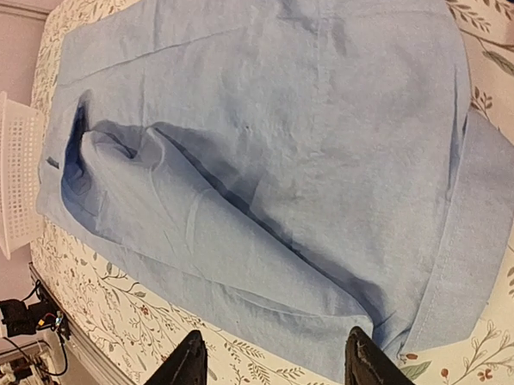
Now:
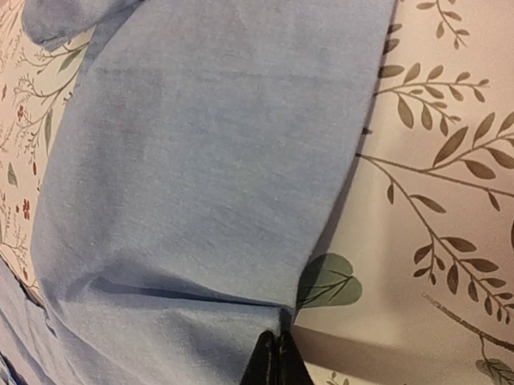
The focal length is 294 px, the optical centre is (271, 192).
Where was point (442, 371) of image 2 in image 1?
[467, 58]
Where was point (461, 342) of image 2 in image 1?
[469, 41]
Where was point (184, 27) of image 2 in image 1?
out of view
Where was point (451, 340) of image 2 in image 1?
[464, 41]
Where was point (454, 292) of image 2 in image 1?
[455, 18]
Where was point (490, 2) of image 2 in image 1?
out of view
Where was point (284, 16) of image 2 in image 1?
out of view
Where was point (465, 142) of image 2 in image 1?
out of view
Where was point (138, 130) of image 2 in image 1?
out of view
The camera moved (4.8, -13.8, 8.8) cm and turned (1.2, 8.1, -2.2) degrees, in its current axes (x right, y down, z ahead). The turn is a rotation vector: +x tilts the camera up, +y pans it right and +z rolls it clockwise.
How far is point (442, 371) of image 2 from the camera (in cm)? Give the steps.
Same point in image 1: (467, 58)
Lens distortion: too large to triangulate
Depth by eye ≈ 7.4 cm
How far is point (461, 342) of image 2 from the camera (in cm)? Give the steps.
Same point in image 1: (469, 41)
Lens distortion: too large to triangulate
Depth by eye ≈ 7.2 cm
